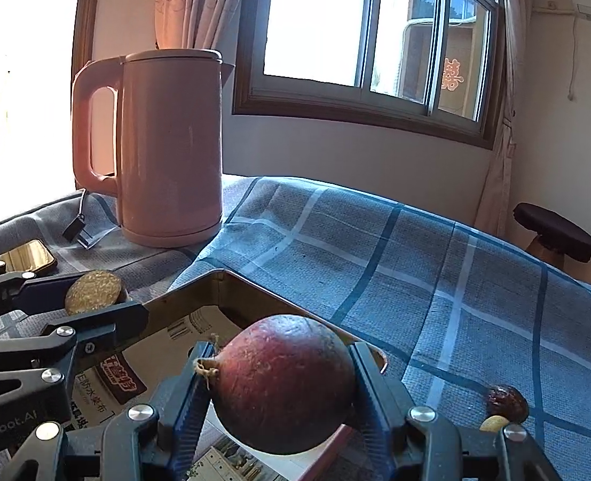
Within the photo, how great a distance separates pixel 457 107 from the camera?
1.833 metres

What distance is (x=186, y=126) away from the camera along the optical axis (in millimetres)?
333

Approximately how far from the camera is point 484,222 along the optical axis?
6.864ft

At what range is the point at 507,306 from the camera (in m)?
0.301

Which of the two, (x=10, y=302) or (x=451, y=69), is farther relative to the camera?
(x=451, y=69)

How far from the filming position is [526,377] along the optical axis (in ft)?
0.754

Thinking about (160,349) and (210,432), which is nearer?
(210,432)

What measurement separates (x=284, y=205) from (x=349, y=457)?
32.4 cm

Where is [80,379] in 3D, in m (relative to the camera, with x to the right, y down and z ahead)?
(-0.142, 0.090, 0.169)

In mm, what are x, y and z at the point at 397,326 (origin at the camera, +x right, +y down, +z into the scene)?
(94, 78, 283)

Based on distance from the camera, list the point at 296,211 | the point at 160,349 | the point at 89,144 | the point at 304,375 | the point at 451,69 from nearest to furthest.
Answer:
the point at 304,375, the point at 160,349, the point at 89,144, the point at 296,211, the point at 451,69

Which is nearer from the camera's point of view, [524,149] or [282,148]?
[282,148]

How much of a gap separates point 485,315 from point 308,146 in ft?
3.563

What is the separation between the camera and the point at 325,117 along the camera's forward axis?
1.256 metres

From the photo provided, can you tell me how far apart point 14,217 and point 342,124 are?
48.34 inches

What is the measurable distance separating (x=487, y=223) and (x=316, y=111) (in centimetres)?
159.9

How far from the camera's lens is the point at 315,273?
1.141 ft

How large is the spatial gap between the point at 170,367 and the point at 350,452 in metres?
0.135

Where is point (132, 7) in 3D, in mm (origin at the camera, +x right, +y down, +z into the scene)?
(-485, -736, 733)

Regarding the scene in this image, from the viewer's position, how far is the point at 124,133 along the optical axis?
1.064ft

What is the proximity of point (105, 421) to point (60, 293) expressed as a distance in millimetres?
86

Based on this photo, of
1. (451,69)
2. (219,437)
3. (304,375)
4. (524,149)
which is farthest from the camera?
(524,149)

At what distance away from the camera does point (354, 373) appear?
9.8cm
